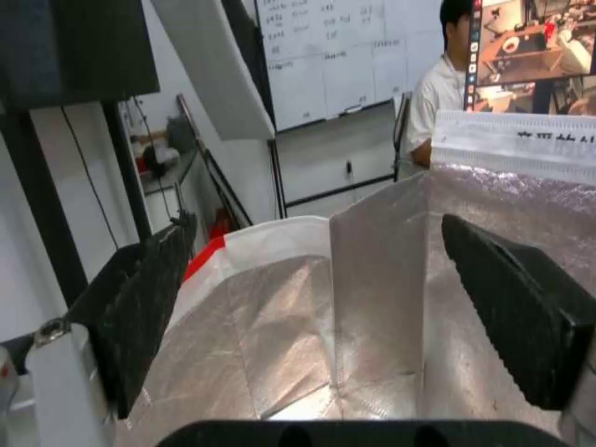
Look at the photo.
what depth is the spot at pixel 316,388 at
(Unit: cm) 32.3 cm.
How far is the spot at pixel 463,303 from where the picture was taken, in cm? 26.4 cm.
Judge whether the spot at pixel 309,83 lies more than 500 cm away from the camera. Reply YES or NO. NO.
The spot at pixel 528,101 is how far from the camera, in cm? 98.4 cm.
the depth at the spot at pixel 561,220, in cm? 20.4 cm.
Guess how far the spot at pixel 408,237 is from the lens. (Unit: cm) 27.9 cm.
